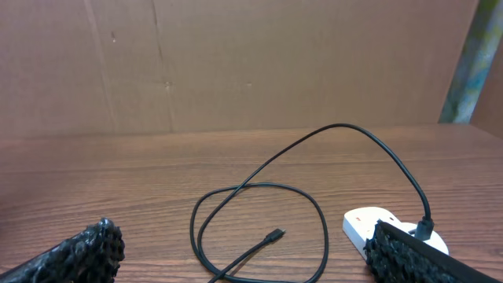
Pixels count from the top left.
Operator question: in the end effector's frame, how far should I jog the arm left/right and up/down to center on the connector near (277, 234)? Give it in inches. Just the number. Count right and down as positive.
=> 1.3, 6.7
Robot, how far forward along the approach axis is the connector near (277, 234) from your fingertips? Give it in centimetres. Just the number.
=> 17.3
